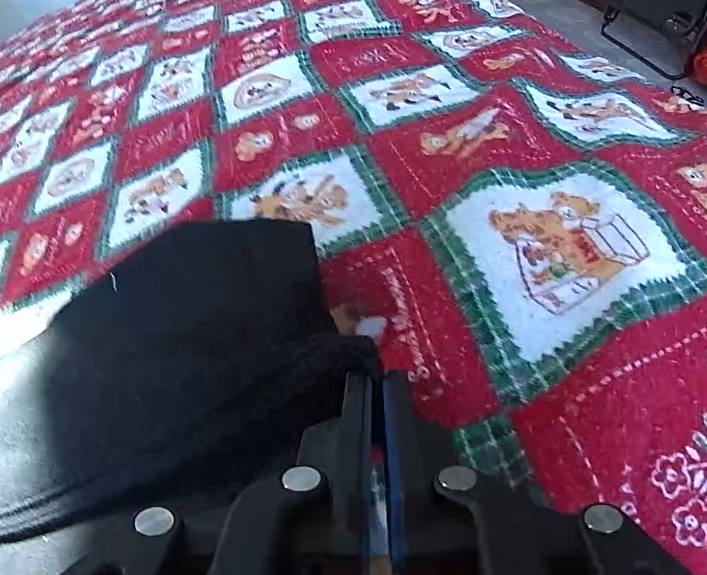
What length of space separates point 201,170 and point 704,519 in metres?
0.328

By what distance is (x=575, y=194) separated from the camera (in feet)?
0.578

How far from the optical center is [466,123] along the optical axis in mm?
245

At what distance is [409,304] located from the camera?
0.160m

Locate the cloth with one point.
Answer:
(95,399)

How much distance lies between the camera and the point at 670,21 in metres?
1.228

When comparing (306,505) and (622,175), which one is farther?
(622,175)

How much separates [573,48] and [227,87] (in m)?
0.321

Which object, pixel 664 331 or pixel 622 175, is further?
pixel 622 175

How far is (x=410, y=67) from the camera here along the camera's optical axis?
339mm

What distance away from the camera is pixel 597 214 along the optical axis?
6.33 inches

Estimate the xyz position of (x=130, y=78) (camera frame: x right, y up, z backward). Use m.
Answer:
(-0.271, 0.246, -0.485)

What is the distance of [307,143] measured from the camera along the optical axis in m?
0.281

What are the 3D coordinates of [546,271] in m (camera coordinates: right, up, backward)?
(0.064, 0.005, -0.149)

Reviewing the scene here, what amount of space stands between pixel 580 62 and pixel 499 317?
1.012ft

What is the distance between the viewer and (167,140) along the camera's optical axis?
364mm

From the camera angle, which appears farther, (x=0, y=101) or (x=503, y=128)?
(x=0, y=101)

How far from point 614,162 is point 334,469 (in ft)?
0.588
